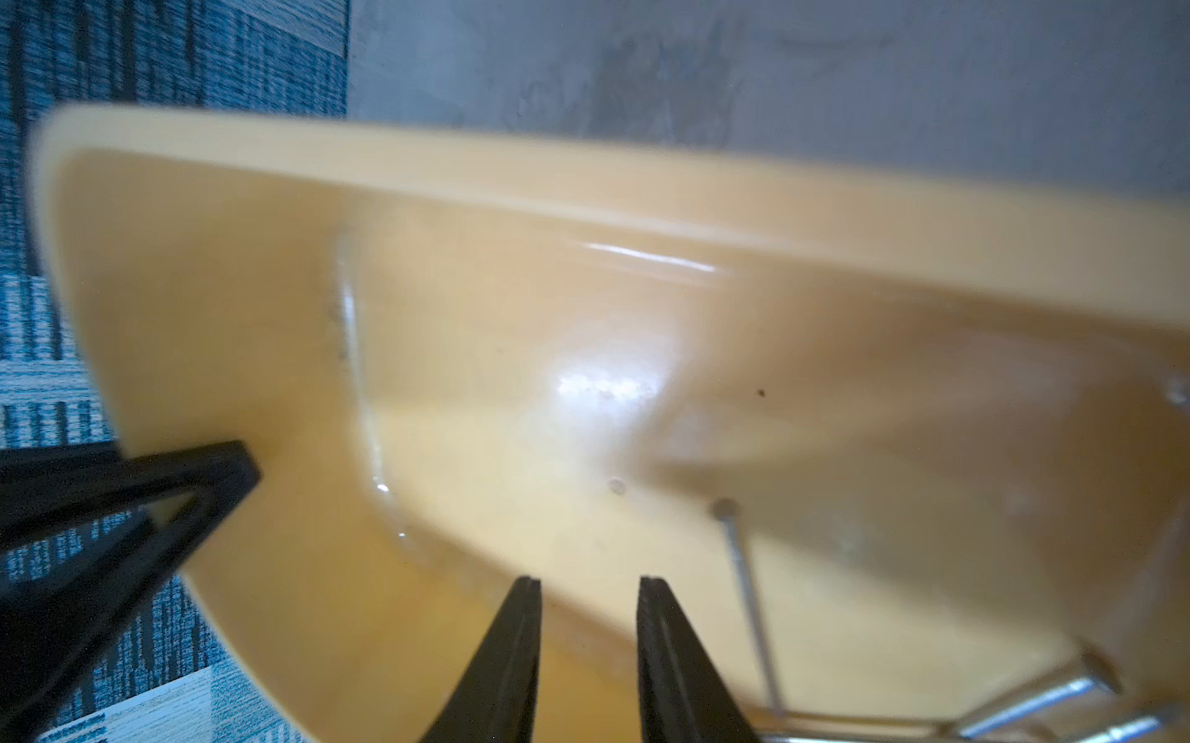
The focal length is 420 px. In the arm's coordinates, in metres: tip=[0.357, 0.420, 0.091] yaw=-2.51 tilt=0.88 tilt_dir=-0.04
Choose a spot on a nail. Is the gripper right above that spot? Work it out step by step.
Nail: pixel (1076, 685)
Going straight down, the gripper lands at: (743, 522)
Error right in the image ≈ 0.079 m
Error up in the image ≈ -0.017 m
Image right, in the arm's axes = (cos(yaw), sin(yaw)) = (cos(-2.51), sin(-2.51)) = (-0.807, -0.590)
Image up, in the arm's axes = (-sin(yaw), cos(yaw)) = (0.590, -0.807)
Move = error right × image right + error up × image up = 0.079 × (-0.807, -0.590) + (-0.017) × (0.590, -0.807) = (-0.074, -0.033) m
Target = tip + move = (0.357, 0.420) + (-0.074, -0.033) = (0.283, 0.387) m
Length of the move = √((-0.074)² + (-0.033)²) = 0.081 m
Lined up (within 0.02 m)? 0.081 ≥ 0.02, so no
